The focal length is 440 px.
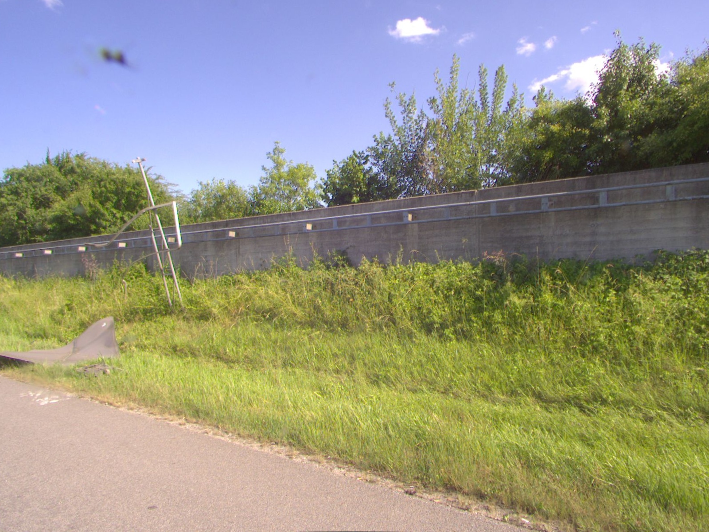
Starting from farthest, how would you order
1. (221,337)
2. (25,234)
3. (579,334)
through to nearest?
(25,234)
(221,337)
(579,334)

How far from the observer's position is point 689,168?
647cm

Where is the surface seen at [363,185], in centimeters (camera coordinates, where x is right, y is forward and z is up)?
(21, 1076, 191)

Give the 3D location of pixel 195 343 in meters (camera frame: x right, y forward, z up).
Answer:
(-3.17, 8.64, -1.50)

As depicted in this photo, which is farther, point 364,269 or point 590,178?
point 364,269

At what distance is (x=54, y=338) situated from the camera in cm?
1073

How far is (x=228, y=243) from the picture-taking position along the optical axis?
1152 centimetres

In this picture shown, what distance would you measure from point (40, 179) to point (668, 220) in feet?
76.0

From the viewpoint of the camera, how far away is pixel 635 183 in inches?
269

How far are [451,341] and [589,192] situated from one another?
310 centimetres

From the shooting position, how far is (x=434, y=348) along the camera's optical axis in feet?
21.8

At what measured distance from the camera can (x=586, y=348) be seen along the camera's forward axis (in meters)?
5.83

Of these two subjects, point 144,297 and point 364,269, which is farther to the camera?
point 144,297

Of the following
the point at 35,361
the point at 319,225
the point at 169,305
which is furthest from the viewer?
the point at 169,305

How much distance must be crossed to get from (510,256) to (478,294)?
4.14 ft

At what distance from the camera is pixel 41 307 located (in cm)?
1306

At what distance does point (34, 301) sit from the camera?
45.4 feet

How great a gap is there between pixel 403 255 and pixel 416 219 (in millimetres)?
732

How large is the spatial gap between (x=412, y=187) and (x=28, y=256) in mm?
15705

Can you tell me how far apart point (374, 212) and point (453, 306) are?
294cm

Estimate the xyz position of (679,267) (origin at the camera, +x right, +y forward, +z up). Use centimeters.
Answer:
(464, 627, -2)

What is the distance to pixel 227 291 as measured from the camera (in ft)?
34.1

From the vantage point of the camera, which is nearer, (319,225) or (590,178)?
(590,178)
